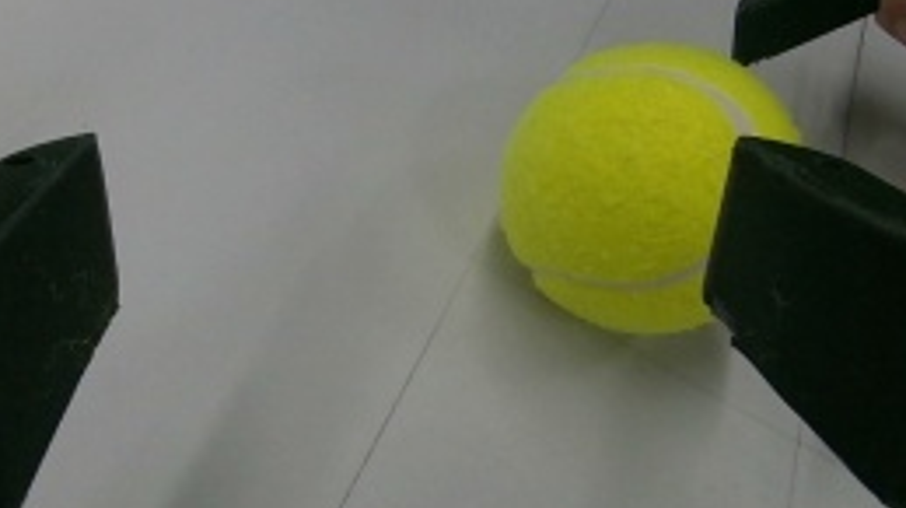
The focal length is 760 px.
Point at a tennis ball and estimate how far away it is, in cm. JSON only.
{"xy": [627, 131], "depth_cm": 15.1}
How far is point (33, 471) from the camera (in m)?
0.08
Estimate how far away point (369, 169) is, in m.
0.21
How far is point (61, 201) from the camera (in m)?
0.09
